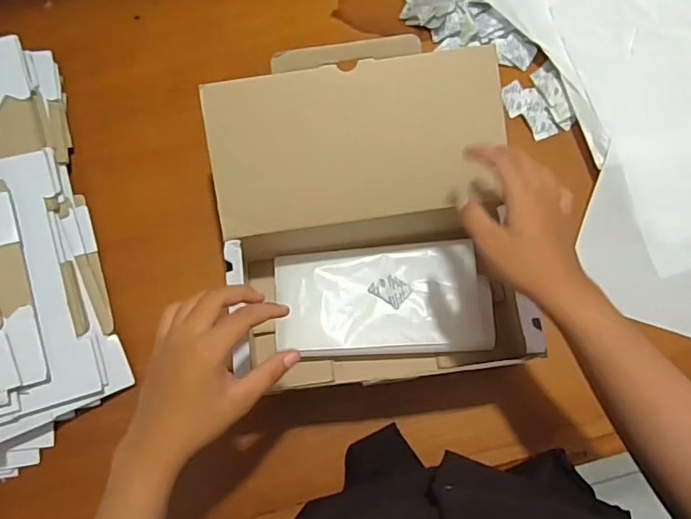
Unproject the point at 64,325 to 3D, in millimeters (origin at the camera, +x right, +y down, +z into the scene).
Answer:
(-291, 68, 552)

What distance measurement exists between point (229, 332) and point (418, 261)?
10.37 inches

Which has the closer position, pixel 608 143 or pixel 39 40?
pixel 608 143

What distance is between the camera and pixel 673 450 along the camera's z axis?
342 millimetres

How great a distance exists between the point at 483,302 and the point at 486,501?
30.0 centimetres

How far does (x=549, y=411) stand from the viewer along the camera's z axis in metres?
0.552

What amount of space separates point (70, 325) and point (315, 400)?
10.48 inches

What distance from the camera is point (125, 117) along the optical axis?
2.150 feet

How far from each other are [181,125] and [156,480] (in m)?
0.442

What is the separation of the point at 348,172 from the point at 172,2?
1.271 feet

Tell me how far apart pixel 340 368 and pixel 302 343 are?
2.04 inches

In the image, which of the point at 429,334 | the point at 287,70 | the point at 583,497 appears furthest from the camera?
the point at 429,334

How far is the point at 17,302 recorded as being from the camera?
0.537 metres

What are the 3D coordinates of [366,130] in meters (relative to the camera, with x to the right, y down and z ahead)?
(0.020, -0.123, 0.508)

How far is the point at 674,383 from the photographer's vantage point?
1.144 feet

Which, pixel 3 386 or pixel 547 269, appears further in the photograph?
pixel 3 386

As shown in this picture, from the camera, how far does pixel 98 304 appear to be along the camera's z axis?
579 millimetres

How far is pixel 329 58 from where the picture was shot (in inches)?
19.22

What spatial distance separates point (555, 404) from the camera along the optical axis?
1.810ft

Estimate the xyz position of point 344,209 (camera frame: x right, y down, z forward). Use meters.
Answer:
(-0.001, -0.049, 0.520)

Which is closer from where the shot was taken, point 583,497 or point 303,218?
point 583,497

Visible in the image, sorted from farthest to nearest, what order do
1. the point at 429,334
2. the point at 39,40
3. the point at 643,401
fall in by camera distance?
the point at 39,40
the point at 429,334
the point at 643,401

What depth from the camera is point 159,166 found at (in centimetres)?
64.0
